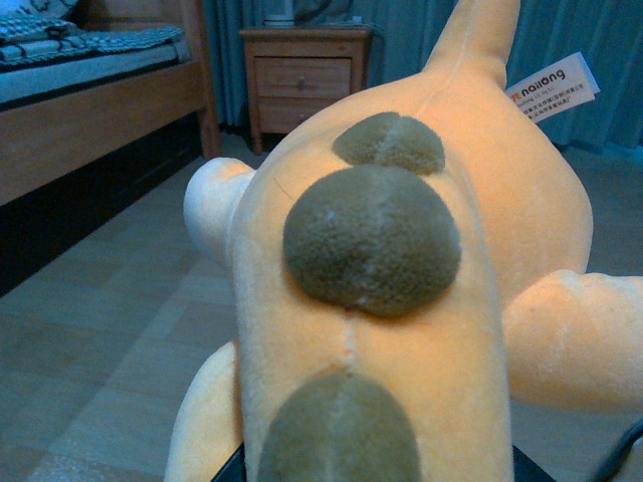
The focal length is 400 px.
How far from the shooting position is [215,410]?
0.111 m

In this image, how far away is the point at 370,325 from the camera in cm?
6.8

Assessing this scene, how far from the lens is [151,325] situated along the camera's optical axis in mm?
865

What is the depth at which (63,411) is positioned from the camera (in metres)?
0.688

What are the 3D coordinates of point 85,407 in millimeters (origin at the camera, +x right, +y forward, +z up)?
(-419, 703, -287)

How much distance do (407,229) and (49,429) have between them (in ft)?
2.694

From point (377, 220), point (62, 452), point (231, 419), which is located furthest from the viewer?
point (62, 452)

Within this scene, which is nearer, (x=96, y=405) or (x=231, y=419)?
(x=231, y=419)

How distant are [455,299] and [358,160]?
31mm

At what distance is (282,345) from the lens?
0.234 feet

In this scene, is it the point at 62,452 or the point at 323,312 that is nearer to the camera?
the point at 323,312

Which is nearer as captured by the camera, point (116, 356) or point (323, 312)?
point (323, 312)

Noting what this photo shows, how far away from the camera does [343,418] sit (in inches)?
2.74

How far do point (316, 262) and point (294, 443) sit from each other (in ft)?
0.114

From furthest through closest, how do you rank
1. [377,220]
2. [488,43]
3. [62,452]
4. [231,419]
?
[62,452] > [488,43] > [231,419] > [377,220]

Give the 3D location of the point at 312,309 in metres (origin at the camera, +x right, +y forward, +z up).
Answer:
(-0.001, 0.069, -0.011)

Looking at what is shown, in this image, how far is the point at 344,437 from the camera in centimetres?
6.8

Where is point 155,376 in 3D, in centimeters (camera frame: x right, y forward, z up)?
(-31.8, 75.9, -24.9)

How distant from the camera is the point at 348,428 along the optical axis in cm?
6.9

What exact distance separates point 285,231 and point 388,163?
2.3 centimetres

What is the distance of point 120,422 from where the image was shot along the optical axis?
0.679 metres

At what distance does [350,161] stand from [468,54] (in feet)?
0.370
